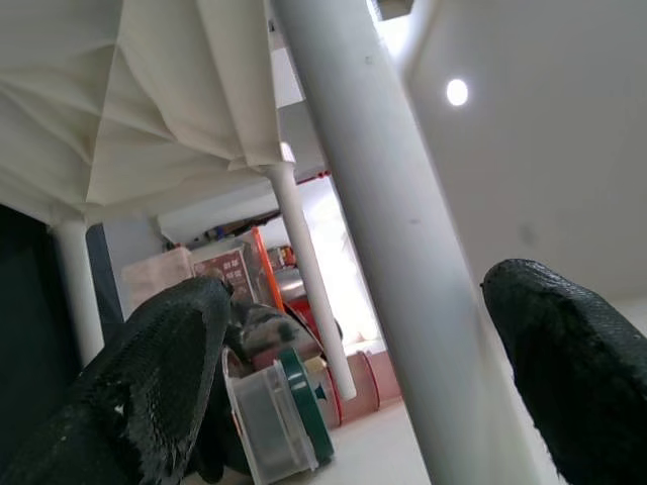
(1) How far is the tube near (373, 201) from me, looking through this camera? Report lengths in inches. Roughly is fine. Tell me briefly.
Solution: Maybe 4 in.
(2) How far into the scene is the surface at (90, 297), counting from the camera? Report lengths in inches. Roughly is fine. Answer in a sentence.
Solution: That's 23 in.
(3) Depth to the surface at (406, 128), please. Report lengths in inches. Roughly is fine. Tell me briefly.
Solution: About 4 in from the camera.
(4) The surface at (410, 303) — depth? Report lengths in inches. Roughly is fine. Tell me briefly.
Solution: Estimated at 4 in.
(5) Work out how far the surface at (90, 297) is from the tube near (373, 201). Report lengths in inches. Roughly is fine. Tell me briefly.
Solution: Around 24 in.
